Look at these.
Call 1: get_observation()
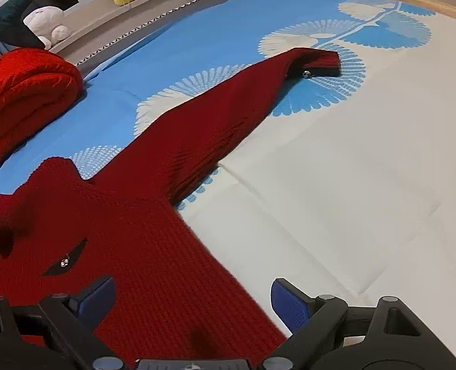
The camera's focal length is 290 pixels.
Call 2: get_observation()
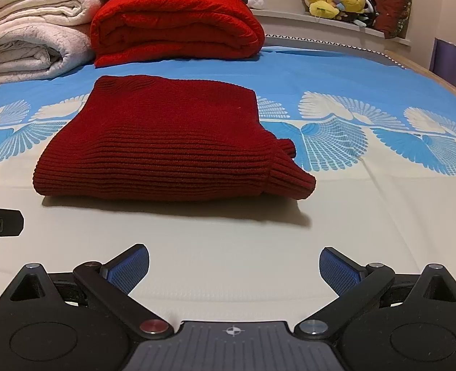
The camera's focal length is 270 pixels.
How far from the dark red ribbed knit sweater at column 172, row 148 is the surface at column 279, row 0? Close to 210.7 centimetres.
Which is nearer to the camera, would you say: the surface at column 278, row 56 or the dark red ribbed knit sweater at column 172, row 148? Should be the dark red ribbed knit sweater at column 172, row 148.
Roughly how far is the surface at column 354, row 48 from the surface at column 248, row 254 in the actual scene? Estimated: 139.8 centimetres.
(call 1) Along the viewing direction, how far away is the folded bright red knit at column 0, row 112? About 58.7 centimetres from the camera.
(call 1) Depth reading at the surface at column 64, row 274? Maybe 29.0 centimetres.
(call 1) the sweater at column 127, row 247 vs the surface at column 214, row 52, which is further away The surface at column 214, row 52, it's more distant.
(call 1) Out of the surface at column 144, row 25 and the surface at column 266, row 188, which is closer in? The surface at column 266, row 188 sits closer.
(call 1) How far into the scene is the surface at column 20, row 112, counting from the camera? Maybe 63.3 centimetres.
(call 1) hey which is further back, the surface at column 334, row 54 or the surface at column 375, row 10 The surface at column 375, row 10 is the more distant one.
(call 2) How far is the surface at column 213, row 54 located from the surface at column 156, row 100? Roughly 58.3 centimetres.
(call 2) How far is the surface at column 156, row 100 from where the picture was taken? About 34.4 centimetres from the camera.
